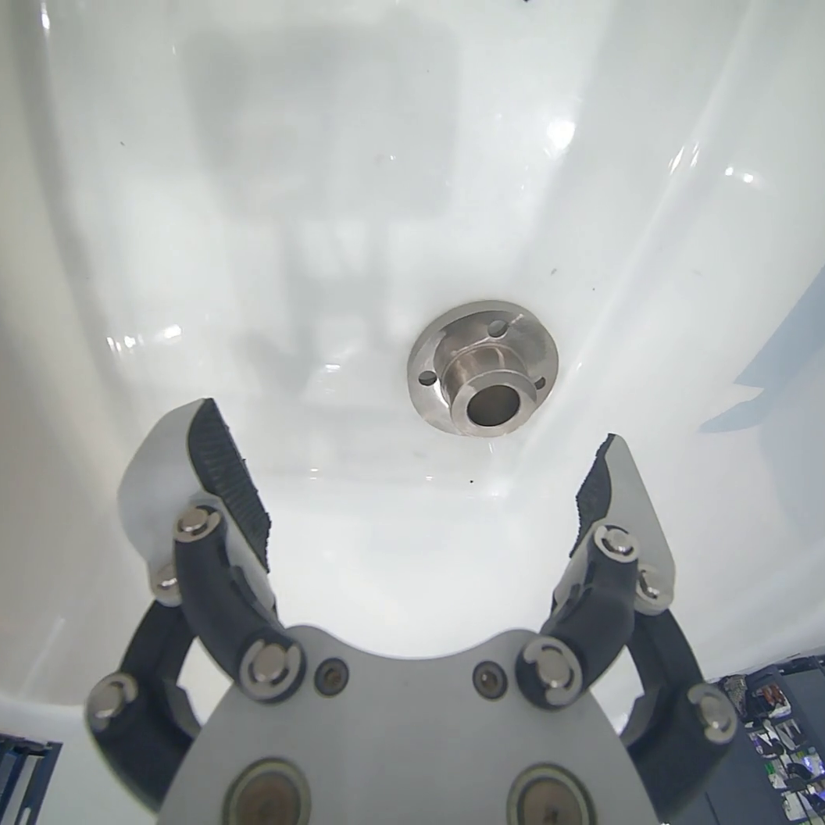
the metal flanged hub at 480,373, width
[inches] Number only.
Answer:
2.3
